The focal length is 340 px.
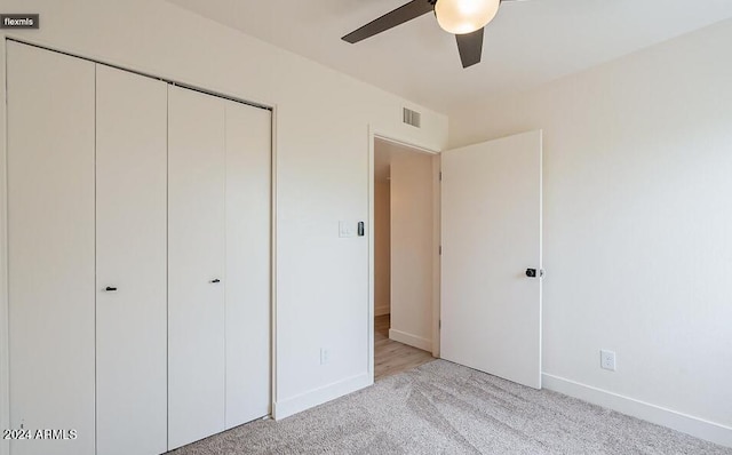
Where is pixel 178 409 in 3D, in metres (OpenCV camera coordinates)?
(-1.05, 1.02, 1.89)

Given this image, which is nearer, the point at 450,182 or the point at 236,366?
the point at 236,366

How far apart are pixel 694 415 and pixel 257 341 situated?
9.03ft

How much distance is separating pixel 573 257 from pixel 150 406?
2.95 metres

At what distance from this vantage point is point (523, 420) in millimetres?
2211

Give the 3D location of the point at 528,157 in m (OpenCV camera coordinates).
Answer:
(1.32, -0.57, 2.74)

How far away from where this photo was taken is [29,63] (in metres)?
1.49

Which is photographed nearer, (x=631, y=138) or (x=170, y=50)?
(x=170, y=50)

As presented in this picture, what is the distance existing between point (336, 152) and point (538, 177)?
1.61 m

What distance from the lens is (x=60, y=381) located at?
156 centimetres

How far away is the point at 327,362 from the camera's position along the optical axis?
2510 millimetres

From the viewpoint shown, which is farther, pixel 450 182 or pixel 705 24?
pixel 450 182

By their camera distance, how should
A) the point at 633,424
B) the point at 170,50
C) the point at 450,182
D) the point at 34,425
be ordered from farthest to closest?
the point at 450,182, the point at 633,424, the point at 170,50, the point at 34,425

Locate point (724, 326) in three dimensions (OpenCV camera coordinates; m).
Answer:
(2.10, 0.58, 1.98)

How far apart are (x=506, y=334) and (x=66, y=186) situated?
308cm

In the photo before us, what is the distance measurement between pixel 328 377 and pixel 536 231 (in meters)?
1.98

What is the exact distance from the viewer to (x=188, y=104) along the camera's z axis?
1.93 meters

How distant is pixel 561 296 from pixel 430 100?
201 centimetres

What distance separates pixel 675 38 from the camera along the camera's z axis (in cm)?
214

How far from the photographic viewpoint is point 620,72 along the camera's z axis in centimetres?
237

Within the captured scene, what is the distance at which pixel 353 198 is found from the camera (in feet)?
8.77

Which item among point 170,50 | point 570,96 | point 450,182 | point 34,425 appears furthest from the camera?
point 450,182

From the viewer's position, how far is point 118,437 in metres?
1.71
